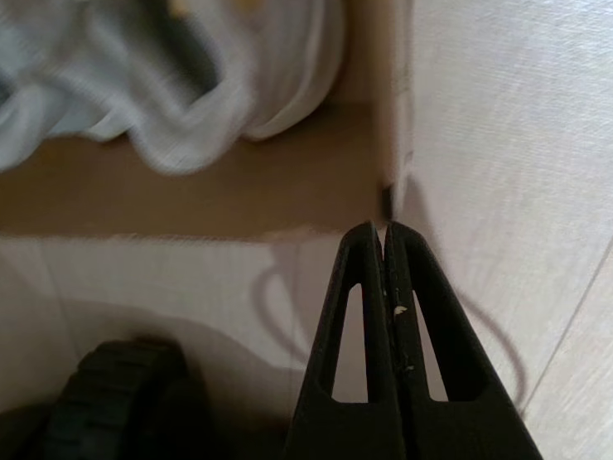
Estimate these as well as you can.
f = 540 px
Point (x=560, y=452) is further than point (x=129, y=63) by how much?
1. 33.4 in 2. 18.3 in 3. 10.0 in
3
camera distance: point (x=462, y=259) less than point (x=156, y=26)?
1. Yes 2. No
2
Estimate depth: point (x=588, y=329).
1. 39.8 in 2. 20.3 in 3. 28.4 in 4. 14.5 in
4
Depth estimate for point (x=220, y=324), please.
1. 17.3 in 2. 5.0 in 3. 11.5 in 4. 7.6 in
1
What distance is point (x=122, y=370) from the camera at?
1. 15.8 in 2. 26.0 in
1
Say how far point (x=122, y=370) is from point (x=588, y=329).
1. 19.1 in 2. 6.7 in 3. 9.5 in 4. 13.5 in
4
